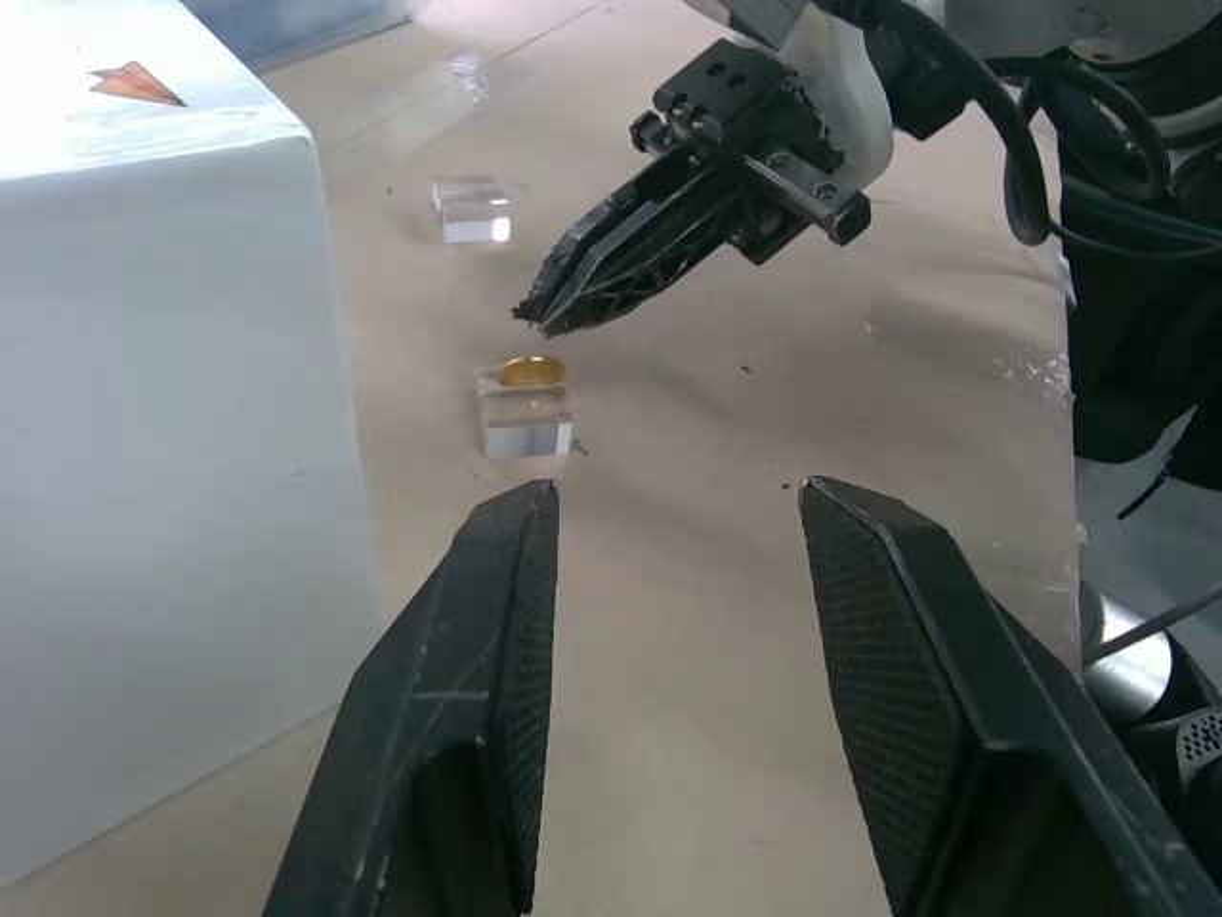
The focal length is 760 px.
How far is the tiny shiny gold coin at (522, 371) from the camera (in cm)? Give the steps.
True span ≈ 2.2 cm
Edge pixels: (496, 373), (565, 368)
Span in pixels = √((565 - 496)² + (373 - 368)²) = 69 px
Distance from the camera = focal length × true span / span in pixels = 760 × 2.2 / 69 = 24.2 cm
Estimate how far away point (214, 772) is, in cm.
16.3
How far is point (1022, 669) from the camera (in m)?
0.063
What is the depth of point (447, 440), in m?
0.250
